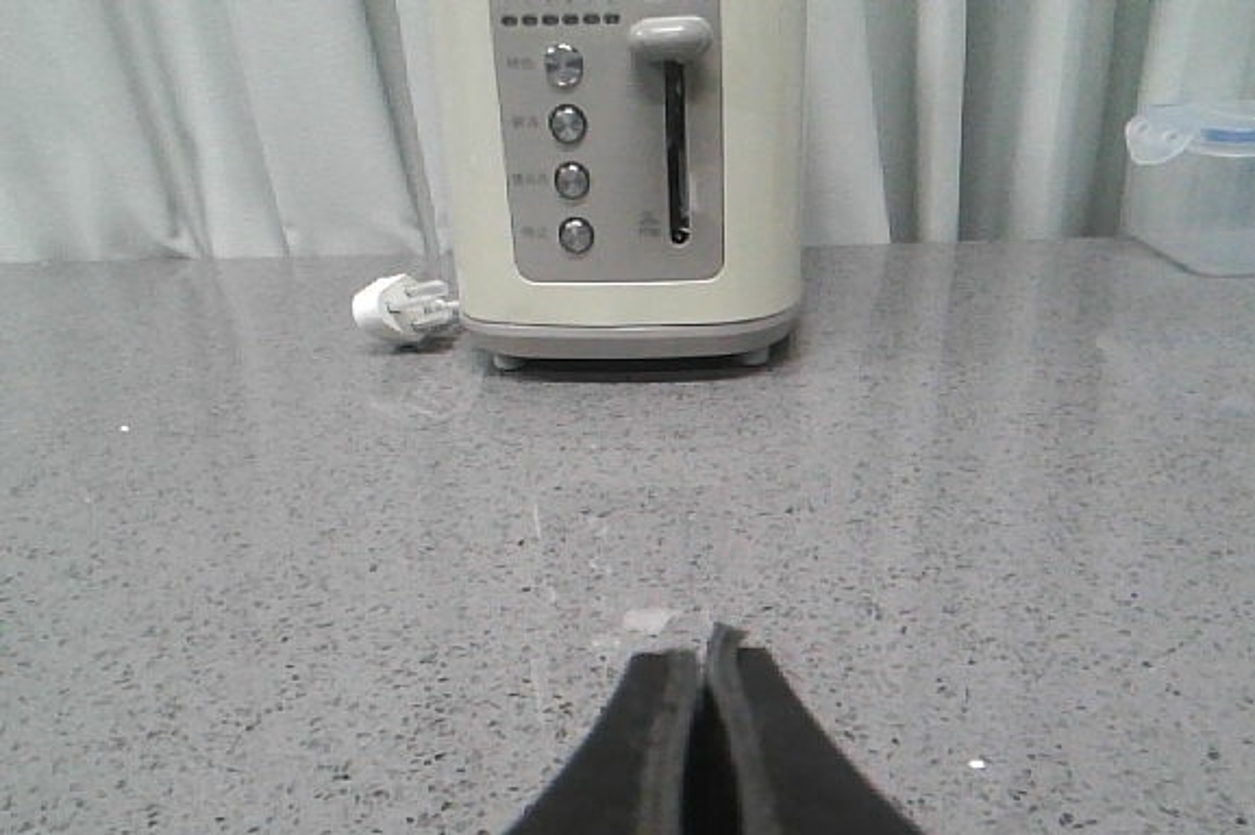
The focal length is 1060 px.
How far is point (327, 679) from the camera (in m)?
0.26
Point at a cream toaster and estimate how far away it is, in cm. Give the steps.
Position in the image: (620, 175)
Endpoints: (449, 184), (801, 184)
Apparent size = 801 - 449 = 352 px
Physical size: about 13.9 cm
Depth = focal length * physical size / apparent size = 1060 * 13.9 / 352 = 41.9 cm
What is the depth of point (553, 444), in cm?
39.0
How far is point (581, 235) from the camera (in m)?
0.41
